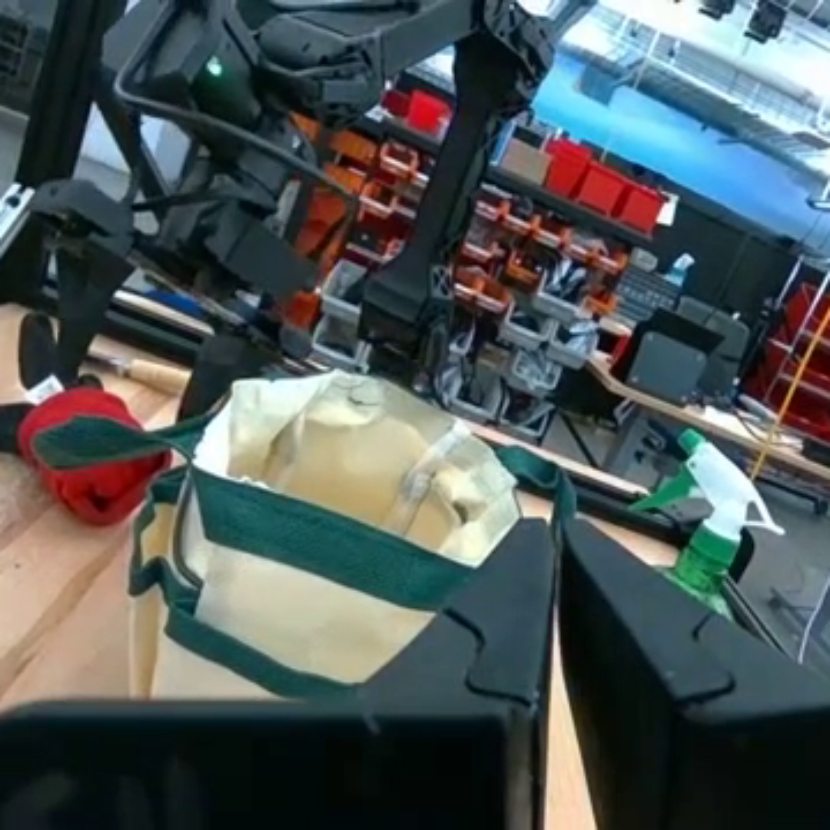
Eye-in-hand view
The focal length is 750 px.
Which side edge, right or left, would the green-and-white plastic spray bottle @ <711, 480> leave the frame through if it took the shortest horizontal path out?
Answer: right
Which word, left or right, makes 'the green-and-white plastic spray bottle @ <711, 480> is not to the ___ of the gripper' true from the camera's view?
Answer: left
